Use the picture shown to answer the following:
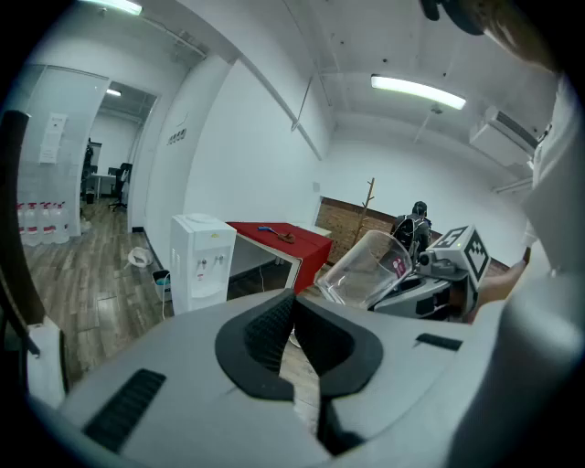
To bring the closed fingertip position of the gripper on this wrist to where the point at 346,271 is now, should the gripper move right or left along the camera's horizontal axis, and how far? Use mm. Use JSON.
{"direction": "right", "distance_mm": 55}

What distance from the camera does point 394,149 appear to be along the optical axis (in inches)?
85.19

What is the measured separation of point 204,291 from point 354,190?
113.43 inches

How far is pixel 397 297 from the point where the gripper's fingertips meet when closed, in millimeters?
120

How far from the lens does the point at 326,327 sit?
0.221ft

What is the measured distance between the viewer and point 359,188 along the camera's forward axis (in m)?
2.567

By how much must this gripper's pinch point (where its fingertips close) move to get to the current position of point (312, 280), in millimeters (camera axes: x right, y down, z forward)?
(183, 412, 1181)

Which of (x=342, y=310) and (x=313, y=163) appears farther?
(x=313, y=163)

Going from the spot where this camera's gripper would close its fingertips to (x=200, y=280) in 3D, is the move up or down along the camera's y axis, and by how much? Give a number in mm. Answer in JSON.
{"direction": "down", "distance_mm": 220}

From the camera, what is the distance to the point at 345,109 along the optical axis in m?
2.114

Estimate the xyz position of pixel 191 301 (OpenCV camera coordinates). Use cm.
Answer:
(-56.0, 38.4, 62.0)

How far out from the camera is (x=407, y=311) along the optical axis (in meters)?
0.119

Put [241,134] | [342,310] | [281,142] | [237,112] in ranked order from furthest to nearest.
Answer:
[281,142]
[241,134]
[237,112]
[342,310]

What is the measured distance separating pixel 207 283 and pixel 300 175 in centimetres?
199.7

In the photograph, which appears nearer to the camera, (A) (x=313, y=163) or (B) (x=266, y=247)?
(B) (x=266, y=247)

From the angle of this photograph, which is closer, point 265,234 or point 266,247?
point 266,247

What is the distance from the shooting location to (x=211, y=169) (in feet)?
2.978

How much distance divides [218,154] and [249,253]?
114.9 cm

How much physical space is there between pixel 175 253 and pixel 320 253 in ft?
3.790

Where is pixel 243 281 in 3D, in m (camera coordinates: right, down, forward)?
(-0.605, 0.606, 1.606)

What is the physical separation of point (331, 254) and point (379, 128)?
2967 mm

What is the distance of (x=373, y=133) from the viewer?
2.292 meters

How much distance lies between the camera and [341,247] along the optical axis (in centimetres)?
289.9

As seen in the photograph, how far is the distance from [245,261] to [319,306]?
1.707 m

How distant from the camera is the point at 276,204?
1.844 metres

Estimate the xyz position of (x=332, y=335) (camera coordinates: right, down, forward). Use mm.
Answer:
(21, 56, 63)

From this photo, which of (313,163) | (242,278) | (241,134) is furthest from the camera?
(313,163)
